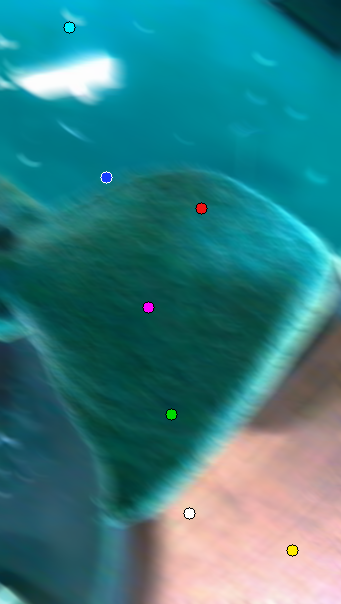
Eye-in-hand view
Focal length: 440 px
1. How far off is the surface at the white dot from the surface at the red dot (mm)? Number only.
227
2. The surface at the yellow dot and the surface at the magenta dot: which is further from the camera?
surface at the yellow dot
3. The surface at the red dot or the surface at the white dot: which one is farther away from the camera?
surface at the white dot
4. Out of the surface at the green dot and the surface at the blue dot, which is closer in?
surface at the green dot
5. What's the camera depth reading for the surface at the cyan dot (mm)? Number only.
215
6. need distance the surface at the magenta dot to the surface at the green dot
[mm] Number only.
20
